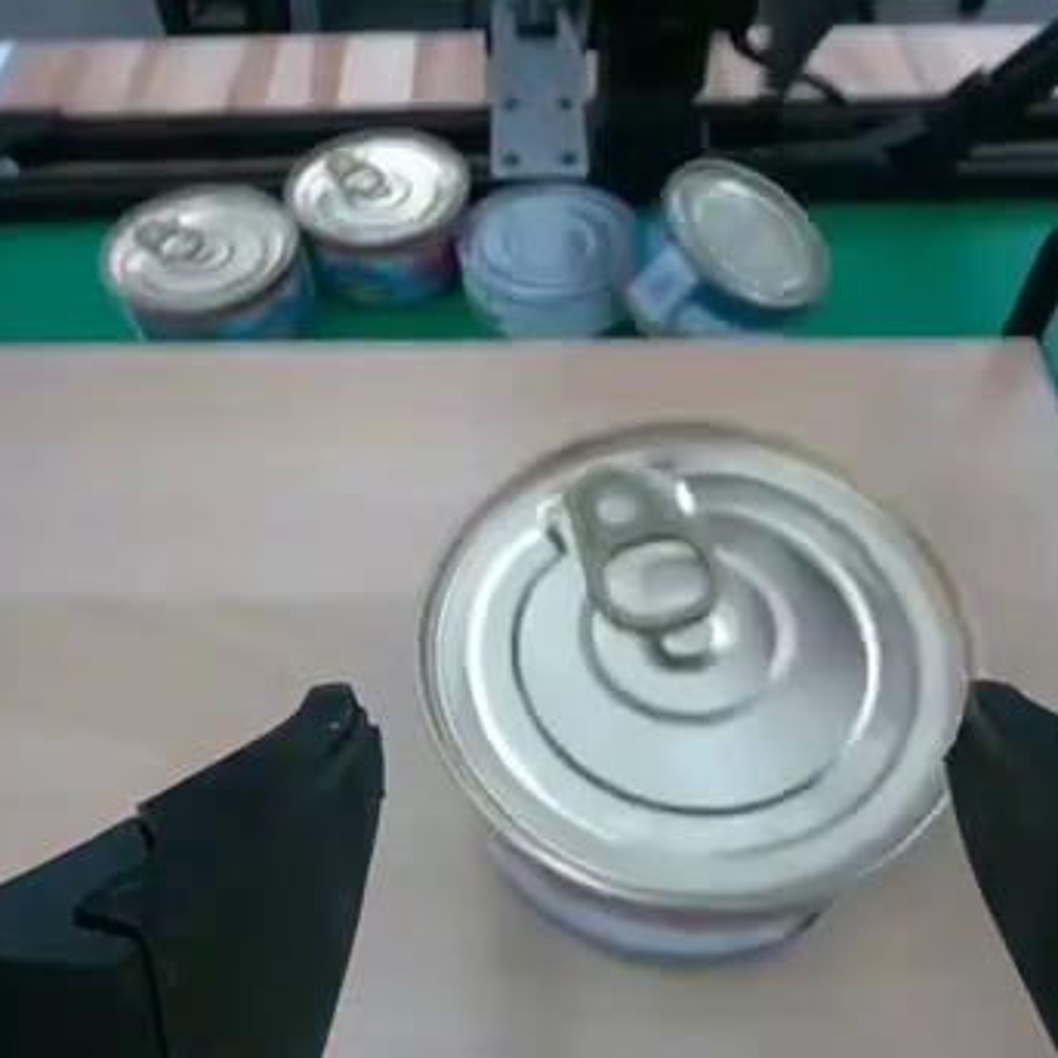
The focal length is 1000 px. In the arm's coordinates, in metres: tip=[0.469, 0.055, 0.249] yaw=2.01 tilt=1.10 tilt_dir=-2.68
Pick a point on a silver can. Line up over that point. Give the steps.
Silver can: at (689, 695)
Going straight down, the gripper lands at: (659, 883)
Offset right in the image: about 0.006 m
Offset up in the image: about 0.027 m
Image right, in the arm's axes = (cos(yaw), sin(yaw)) = (cos(2.01), sin(2.01)) = (-0.425, 0.905)
Image up, in the arm's axes = (-sin(yaw), cos(yaw)) = (-0.905, -0.425)
Move = offset right * image right + offset up * image up = 0.006 * (-0.425, 0.905) + 0.027 * (-0.905, -0.425) = (-0.027, -0.006) m
New position = tip + move = (0.469, 0.055) + (-0.027, -0.006) = (0.442, 0.049) m
Distance to move = sqrt((-0.027)^2 + (-0.006)^2) = 0.028 m
Already lined up (within 0.02 m)? 0.028 >= 0.02, so no
